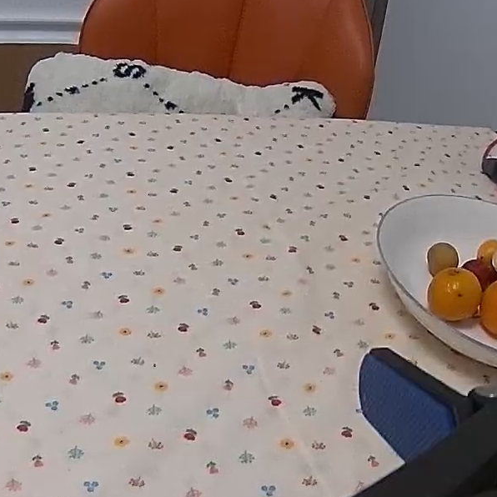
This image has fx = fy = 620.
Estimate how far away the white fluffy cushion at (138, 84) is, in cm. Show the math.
Actual size ~ 46.4 cm
Endpoints: (26, 82), (326, 89)
Size in pixels = sqrt((326 - 26)**2 + (89 - 82)**2) = 300 px
Depth = focal length * actual size / size in pixels = 620 * 46.4 / 300 = 95.9 cm
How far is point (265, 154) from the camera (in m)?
0.621
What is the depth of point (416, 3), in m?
1.720
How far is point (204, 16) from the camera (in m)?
0.999
